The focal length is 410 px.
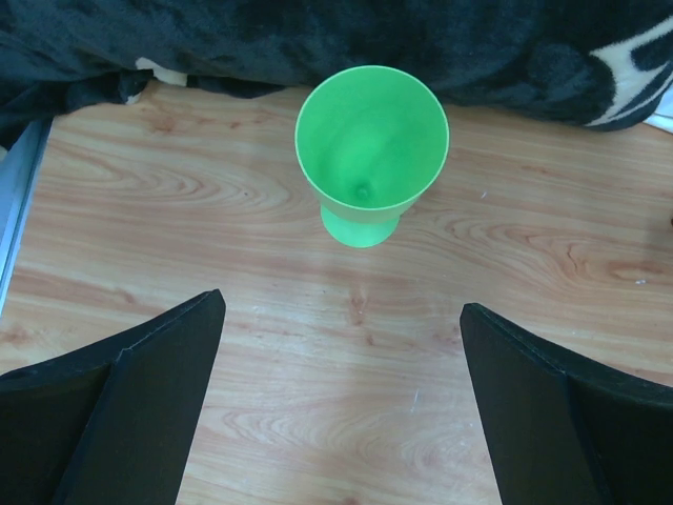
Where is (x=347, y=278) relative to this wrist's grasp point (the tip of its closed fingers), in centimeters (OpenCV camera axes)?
(0.5, 0.2, 22.8)

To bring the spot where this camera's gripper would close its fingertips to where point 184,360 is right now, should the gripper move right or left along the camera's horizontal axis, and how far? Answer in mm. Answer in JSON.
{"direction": "left", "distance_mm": 44}

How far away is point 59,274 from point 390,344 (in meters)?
0.313

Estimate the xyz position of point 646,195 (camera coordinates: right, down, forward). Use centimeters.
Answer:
(28.9, -5.8, 38.7)

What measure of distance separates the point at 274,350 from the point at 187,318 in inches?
10.24

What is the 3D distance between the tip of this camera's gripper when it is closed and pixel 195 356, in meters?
0.052

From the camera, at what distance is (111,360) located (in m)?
0.084

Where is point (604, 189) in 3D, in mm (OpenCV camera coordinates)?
(249, -63, 388)

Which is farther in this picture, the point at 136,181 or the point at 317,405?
the point at 136,181

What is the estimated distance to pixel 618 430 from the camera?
6.4 cm

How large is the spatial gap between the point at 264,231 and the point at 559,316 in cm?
28.2

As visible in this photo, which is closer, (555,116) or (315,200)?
(555,116)

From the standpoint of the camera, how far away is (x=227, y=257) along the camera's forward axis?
380 mm

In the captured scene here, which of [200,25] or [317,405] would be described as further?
[317,405]

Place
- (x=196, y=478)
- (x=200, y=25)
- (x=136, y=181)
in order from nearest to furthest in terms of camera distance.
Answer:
(x=200, y=25), (x=196, y=478), (x=136, y=181)

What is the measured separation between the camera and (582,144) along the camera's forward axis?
0.393 m

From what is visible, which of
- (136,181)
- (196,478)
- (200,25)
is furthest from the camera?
(136,181)

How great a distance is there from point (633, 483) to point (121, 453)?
0.094 m

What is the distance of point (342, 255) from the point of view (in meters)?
0.380

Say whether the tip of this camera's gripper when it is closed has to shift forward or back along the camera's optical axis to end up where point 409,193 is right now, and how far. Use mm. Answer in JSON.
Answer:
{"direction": "forward", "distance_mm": 107}

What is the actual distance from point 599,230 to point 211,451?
408 millimetres

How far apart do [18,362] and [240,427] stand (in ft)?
0.693

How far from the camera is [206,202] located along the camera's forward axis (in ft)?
1.266

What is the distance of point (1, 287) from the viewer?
0.381 meters

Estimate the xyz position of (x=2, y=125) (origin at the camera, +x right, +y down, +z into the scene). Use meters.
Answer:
(-0.306, -0.117, 0.365)

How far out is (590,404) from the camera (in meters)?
0.072

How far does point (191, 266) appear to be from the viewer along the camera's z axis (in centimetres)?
37.8
